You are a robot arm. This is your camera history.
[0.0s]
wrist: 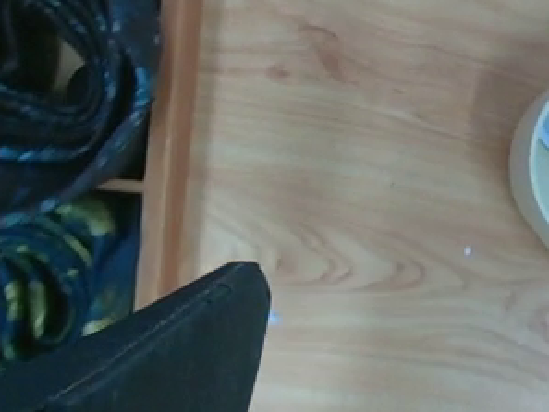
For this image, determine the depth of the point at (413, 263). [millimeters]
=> 320 mm
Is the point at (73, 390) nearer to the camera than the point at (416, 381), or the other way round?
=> the point at (73, 390)
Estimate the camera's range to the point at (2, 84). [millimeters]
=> 290 mm
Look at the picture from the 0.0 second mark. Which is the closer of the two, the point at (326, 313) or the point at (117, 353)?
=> the point at (117, 353)
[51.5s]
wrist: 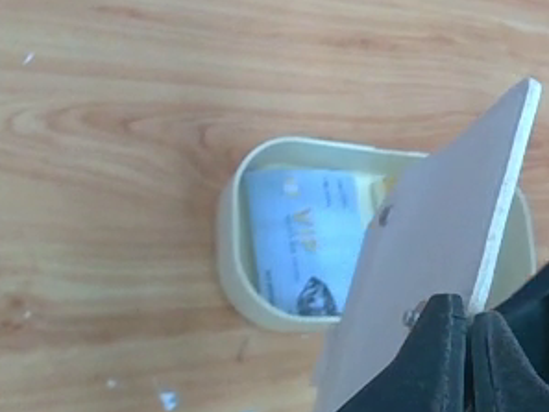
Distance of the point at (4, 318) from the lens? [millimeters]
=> 419 mm
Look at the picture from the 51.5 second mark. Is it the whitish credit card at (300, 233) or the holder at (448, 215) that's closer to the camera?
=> the holder
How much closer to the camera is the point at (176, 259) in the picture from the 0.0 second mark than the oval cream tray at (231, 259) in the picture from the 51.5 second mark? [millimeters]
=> 115 mm
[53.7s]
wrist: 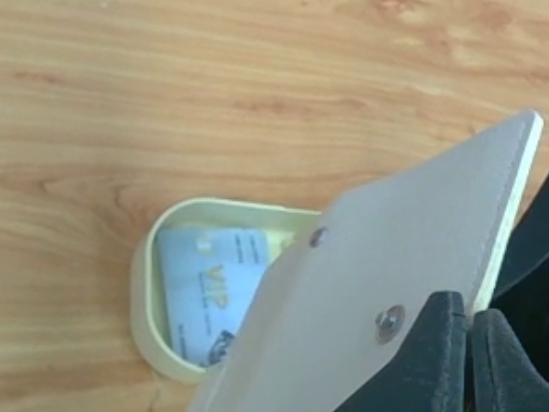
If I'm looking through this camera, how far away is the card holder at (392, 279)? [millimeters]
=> 179 mm
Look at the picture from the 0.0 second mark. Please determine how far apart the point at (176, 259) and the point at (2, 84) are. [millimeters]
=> 81 mm
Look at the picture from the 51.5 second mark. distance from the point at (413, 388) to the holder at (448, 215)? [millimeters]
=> 74 mm
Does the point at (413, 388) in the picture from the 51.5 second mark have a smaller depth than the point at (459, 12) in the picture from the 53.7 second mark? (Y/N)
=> Y
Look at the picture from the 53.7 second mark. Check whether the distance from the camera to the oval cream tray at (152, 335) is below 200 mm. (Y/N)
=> N
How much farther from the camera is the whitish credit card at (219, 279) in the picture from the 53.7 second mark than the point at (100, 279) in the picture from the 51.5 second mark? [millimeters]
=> 66 mm
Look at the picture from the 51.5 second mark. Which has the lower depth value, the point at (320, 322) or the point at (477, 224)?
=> the point at (477, 224)
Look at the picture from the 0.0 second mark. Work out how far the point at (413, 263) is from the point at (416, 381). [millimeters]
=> 48 mm
